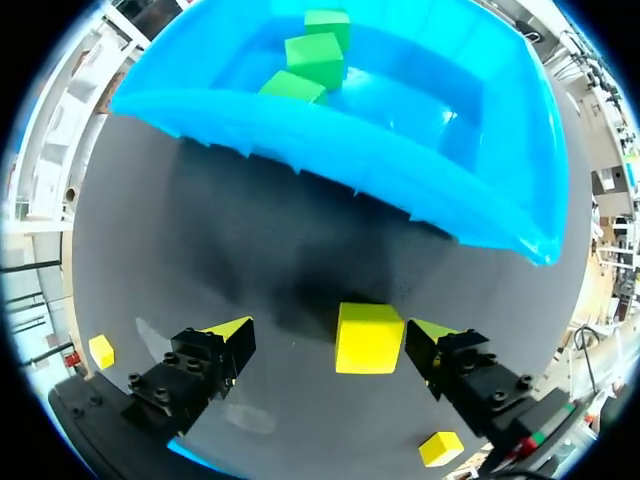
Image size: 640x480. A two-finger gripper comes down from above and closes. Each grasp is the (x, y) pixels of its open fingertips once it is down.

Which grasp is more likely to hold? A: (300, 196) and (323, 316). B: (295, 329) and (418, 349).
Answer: B

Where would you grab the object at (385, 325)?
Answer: [[317, 326], [406, 330]]

